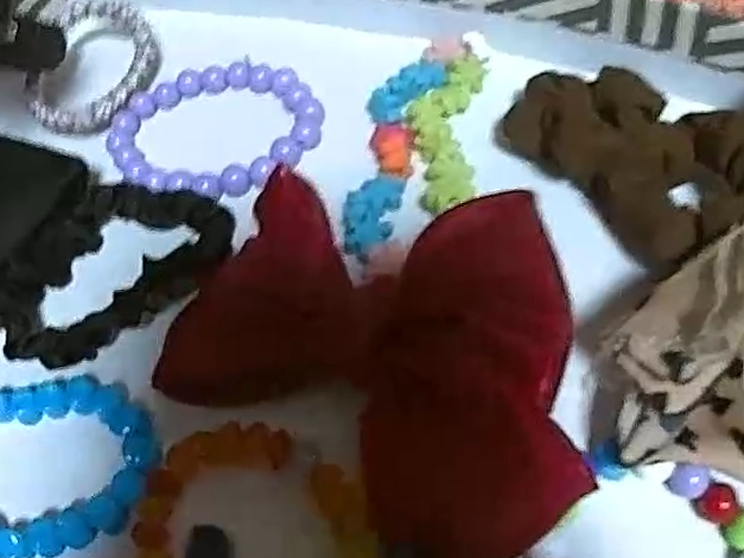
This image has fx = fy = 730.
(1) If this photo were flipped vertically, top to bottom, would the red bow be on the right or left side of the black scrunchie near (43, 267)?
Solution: right
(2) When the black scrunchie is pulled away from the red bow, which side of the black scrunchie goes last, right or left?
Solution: right
